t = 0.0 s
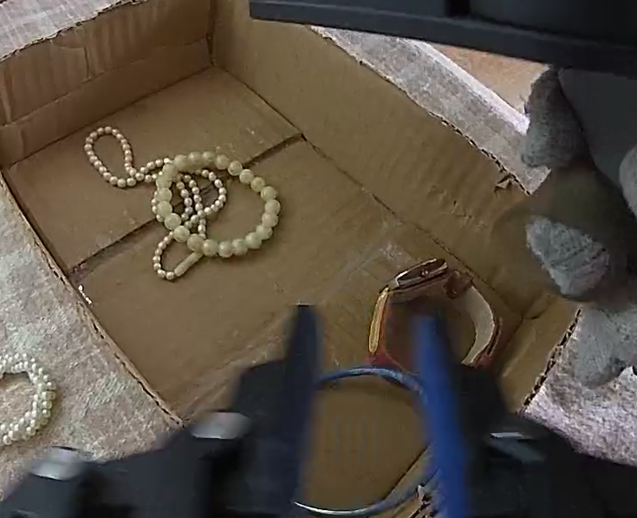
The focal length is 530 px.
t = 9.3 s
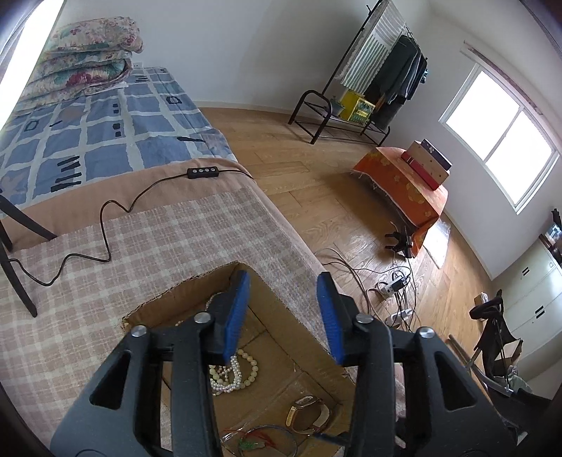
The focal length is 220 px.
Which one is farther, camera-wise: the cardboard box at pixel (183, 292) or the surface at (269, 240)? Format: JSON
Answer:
{"value": "surface at (269, 240)"}
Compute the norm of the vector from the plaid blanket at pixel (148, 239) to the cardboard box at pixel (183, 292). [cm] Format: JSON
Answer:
{"value_cm": 12.6}
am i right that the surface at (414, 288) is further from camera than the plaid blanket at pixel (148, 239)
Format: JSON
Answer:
{"value": true}
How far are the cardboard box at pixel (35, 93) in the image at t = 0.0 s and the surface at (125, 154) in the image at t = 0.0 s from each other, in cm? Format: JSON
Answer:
{"value_cm": 6.0}
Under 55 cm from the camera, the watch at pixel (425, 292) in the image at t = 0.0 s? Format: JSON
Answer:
{"value": true}
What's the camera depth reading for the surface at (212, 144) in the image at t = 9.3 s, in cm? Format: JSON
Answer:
{"value_cm": 53.6}
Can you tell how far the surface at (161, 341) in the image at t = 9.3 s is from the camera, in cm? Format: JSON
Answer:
{"value_cm": 6.3}
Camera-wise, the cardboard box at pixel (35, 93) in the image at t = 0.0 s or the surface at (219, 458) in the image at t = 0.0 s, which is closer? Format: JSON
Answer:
{"value": "surface at (219, 458) in the image at t = 0.0 s"}
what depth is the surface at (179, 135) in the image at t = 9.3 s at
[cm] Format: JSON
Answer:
{"value_cm": 50.9}
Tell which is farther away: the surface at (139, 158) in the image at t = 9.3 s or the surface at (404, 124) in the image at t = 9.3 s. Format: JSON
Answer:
{"value": "surface at (404, 124) in the image at t = 9.3 s"}
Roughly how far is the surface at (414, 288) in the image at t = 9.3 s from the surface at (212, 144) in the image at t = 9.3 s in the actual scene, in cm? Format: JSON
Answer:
{"value_cm": 121.4}
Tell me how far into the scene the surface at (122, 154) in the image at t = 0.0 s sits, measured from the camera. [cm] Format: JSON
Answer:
{"value_cm": 27.0}
